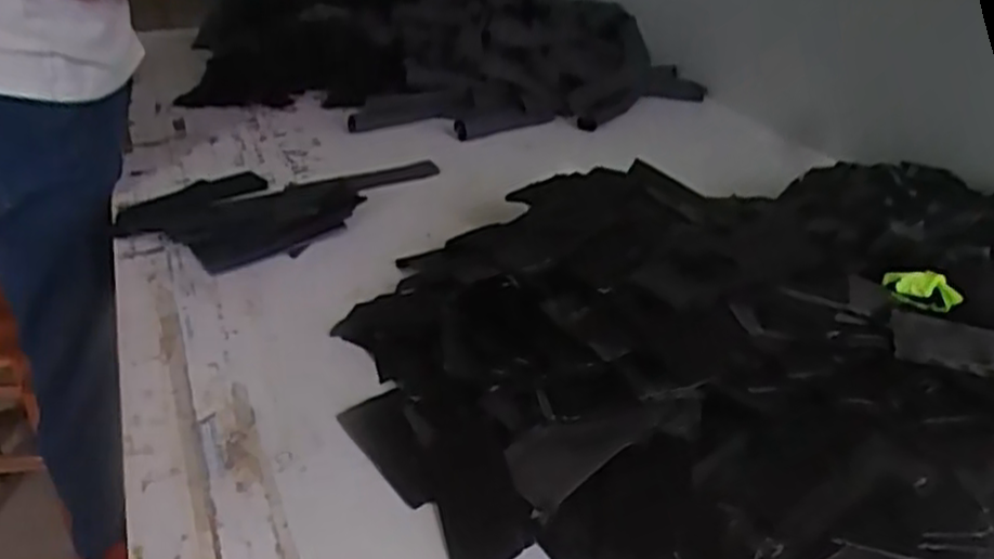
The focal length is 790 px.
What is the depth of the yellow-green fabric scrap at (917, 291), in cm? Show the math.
Opposite edges: (882, 279), (964, 299)
True size ≈ 7.1 cm
Apparent size = √((964 − 882)² + (299 − 279)²) = 84 px
Distance from the camera = focal length × true size ÷ apparent size = 790 × 7.1 ÷ 84 = 66.8 cm
